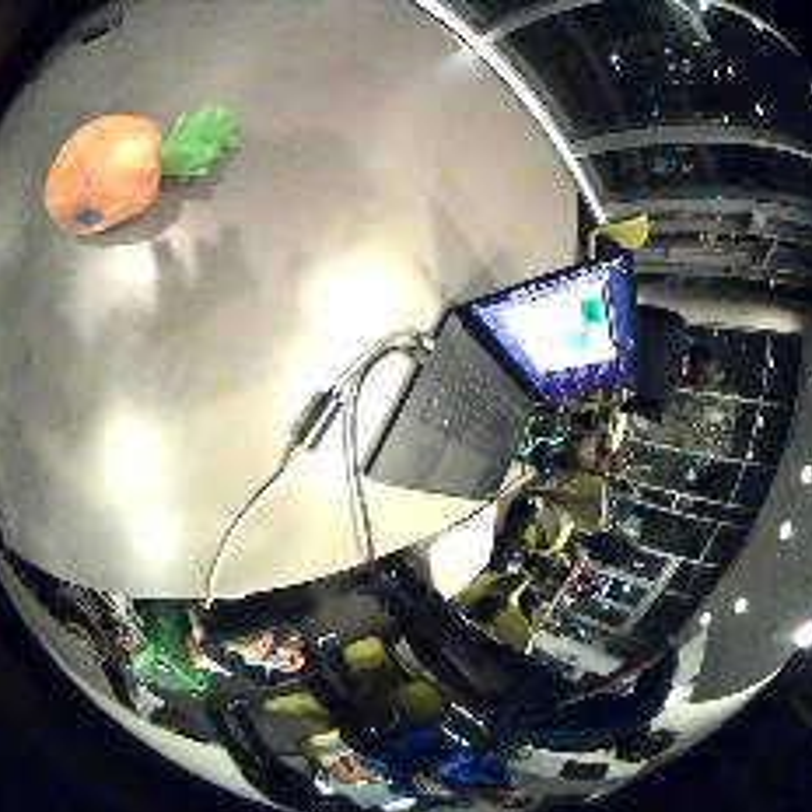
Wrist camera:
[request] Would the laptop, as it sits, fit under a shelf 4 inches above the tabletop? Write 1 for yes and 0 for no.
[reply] 0
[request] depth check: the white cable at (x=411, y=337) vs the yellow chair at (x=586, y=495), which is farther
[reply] The yellow chair, it's more distant.
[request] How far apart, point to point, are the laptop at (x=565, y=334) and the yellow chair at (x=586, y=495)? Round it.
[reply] Close to 44 inches.
